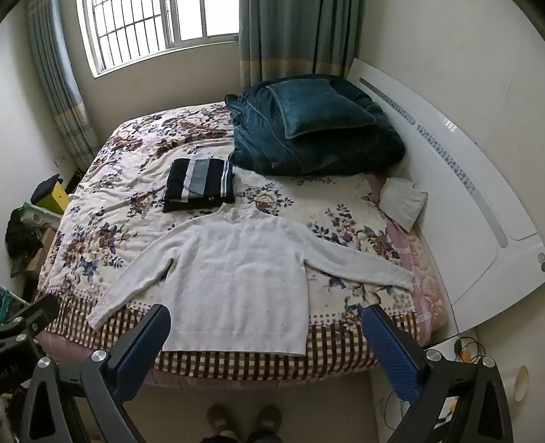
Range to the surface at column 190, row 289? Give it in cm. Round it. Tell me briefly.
I'd say 56 centimetres.

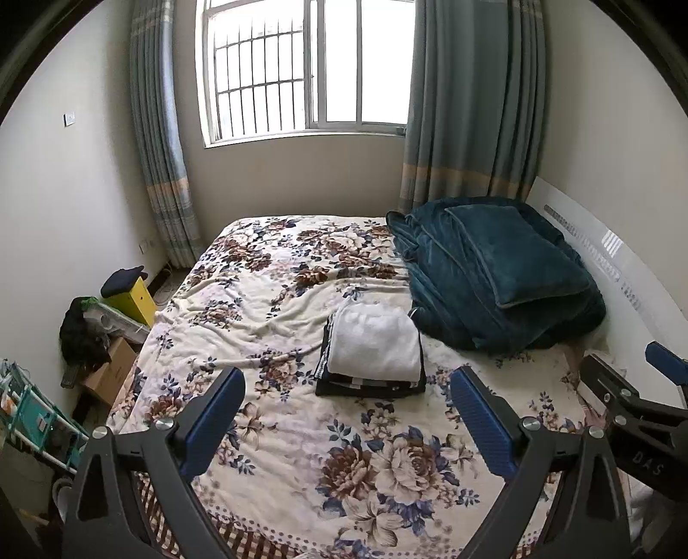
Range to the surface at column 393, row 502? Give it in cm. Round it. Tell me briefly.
I'd say 37 centimetres.

